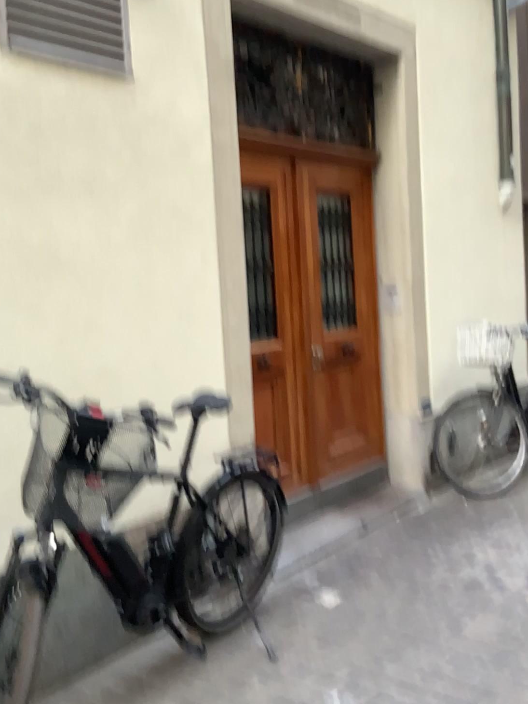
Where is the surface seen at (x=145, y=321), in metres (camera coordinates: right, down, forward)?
(-0.49, -0.13, 3.26)

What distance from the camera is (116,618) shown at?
3089mm

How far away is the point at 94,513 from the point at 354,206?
2.76 m

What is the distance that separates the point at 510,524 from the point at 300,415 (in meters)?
1.38

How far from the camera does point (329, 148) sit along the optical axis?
4725 mm

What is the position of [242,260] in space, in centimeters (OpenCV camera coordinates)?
(-10, -45, 382)

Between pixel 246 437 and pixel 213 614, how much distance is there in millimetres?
802

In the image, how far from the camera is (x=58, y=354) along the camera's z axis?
294cm

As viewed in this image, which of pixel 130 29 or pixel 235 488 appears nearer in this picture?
pixel 130 29

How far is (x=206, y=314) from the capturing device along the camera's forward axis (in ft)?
11.6

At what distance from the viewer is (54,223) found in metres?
2.91

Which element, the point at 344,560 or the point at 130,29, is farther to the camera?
the point at 344,560

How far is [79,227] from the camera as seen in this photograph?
3005mm

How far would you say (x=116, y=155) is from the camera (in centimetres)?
313

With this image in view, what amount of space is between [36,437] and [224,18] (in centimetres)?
217

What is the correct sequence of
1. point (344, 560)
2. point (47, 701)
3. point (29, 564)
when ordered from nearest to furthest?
point (29, 564)
point (47, 701)
point (344, 560)

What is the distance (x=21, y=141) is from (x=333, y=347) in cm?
251

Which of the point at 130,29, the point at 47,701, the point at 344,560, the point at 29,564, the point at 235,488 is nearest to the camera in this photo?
the point at 29,564

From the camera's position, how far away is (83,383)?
3038mm

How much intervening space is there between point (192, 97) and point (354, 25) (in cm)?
153

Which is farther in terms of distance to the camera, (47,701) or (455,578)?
(455,578)

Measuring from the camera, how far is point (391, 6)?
15.6 ft

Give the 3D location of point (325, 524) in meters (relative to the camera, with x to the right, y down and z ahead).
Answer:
(0.36, 1.01, 4.59)
